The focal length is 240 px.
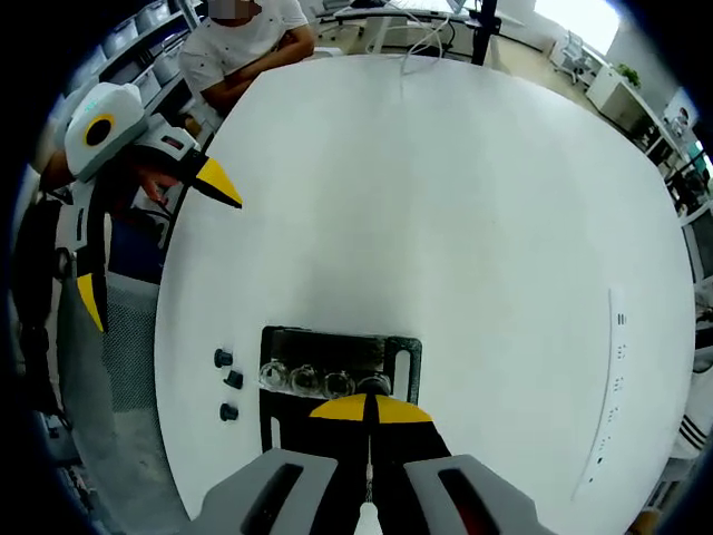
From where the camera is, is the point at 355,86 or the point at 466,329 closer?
the point at 466,329

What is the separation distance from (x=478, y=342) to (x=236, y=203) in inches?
9.07

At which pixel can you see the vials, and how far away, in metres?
(304, 379), 0.135 metres

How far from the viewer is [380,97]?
259 mm

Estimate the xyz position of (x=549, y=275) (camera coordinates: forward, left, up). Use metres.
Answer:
(0.189, -0.185, 0.006)

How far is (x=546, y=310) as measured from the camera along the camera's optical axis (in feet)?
0.597

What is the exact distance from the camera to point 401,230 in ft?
0.689

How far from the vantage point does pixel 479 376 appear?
0.579 feet

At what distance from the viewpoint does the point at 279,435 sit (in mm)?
173

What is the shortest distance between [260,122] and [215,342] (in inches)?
12.21

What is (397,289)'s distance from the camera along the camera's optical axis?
0.199 m

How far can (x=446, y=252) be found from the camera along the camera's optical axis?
20.2 centimetres

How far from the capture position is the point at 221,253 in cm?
22.1

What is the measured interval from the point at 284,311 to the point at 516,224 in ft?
0.796

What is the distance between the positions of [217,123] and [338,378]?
0.858 m

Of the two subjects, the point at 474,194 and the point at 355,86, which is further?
the point at 355,86

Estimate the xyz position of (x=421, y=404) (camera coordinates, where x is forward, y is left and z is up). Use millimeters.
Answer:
(176, -45, -102)

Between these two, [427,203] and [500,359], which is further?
[427,203]
